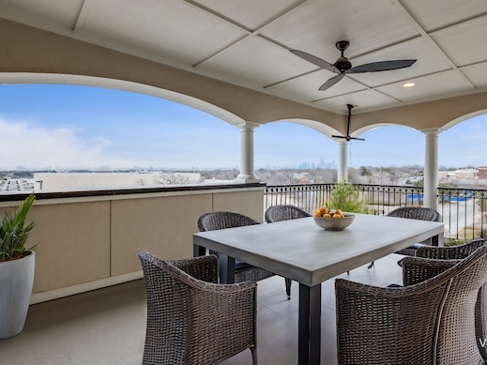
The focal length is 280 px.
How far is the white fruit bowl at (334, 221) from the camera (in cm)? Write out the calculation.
Edge pixels: (313, 220), (355, 216)
Actual size ≈ 34.2 cm
Size in pixels = sqrt((355 - 313)^2 + (220 - 216)^2) = 42 px
Depth = focal length * actual size / size in pixels = 280 * 34.2 / 42 = 228.0 cm
